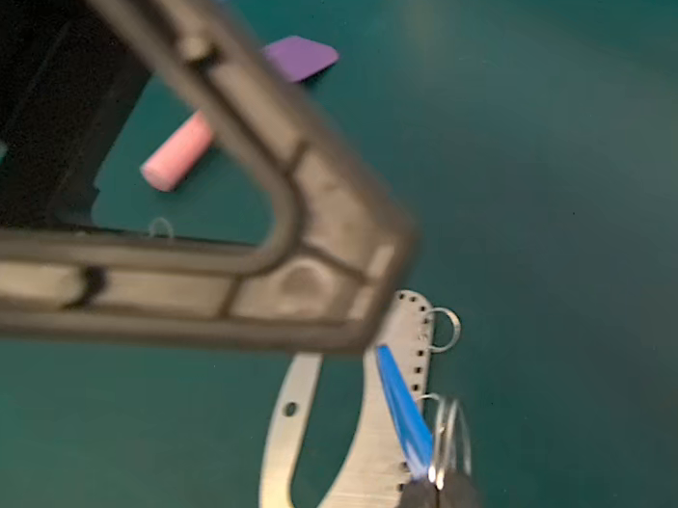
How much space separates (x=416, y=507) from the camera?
0.090 meters

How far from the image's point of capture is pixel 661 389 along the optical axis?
1.143 feet

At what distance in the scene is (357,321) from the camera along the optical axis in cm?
9.4

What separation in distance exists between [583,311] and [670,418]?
0.073m

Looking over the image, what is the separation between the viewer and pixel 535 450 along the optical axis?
34.6 cm

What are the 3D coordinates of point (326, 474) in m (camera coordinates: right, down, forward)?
(-0.003, 0.104, 0.366)

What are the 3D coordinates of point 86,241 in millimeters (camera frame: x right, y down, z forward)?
(-31, -2, 89)

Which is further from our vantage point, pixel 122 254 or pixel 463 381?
pixel 463 381

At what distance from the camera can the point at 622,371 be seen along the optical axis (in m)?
0.359

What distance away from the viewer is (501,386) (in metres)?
0.371

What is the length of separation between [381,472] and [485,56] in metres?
0.349

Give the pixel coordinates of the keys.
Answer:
[406,412]

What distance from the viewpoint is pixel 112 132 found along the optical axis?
4.87 inches

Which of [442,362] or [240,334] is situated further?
[442,362]

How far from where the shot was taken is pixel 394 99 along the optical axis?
1.764 feet

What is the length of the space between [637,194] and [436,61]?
8.54 inches

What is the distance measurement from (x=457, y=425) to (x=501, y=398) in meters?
0.029
